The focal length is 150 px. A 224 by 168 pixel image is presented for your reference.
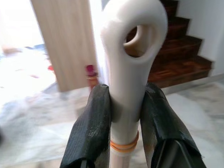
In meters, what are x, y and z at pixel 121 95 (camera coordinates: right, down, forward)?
(0.005, 0.006, 0.076)

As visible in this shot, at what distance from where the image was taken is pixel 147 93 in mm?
81

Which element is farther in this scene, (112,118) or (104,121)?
(112,118)

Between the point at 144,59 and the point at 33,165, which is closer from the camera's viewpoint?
the point at 144,59

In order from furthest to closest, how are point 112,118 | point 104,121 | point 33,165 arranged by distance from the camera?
point 33,165 > point 112,118 > point 104,121

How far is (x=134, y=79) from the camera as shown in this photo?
70mm

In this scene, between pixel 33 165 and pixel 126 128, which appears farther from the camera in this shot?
pixel 33 165

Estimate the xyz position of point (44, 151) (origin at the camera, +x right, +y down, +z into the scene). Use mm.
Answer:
(-422, 421, 923)

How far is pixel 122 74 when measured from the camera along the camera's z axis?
0.068m

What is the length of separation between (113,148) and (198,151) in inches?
2.06

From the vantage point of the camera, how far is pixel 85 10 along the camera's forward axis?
1088 mm

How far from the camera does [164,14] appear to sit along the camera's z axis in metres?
0.072

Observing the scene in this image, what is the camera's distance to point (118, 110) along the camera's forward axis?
0.082 meters

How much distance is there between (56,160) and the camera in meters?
0.875

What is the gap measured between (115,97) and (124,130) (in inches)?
1.10

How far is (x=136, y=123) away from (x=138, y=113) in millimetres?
10

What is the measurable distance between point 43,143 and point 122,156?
3.355 ft

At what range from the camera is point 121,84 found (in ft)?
0.236

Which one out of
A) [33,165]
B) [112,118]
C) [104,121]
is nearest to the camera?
[104,121]

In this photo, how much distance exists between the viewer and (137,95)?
0.251ft

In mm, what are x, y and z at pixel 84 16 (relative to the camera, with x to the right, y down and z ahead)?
(-207, -508, 1113)

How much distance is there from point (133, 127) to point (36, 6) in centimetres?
120.2
